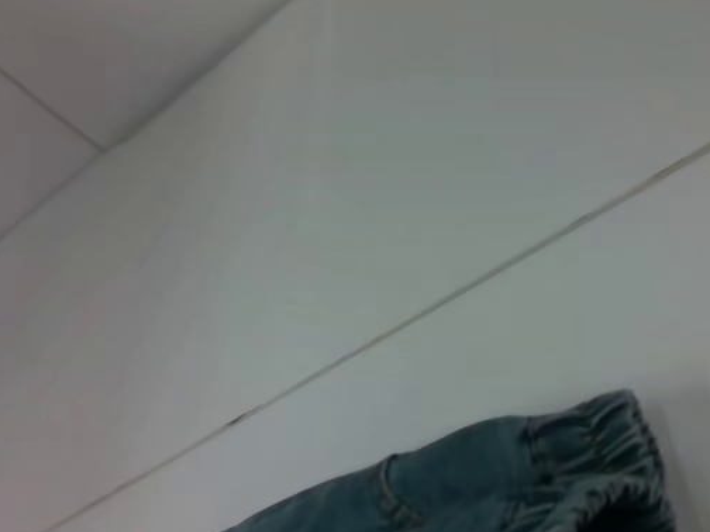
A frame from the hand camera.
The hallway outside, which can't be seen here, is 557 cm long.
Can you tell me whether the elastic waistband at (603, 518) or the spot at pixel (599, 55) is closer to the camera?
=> The elastic waistband at (603, 518).
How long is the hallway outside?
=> The hallway outside is 557 cm long.
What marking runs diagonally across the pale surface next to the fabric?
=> A thin, straight grey line
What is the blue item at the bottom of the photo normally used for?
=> It looks like a piece of denim clothing, which is normally worn on the body.
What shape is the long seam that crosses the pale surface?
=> It is a thin, straight line.
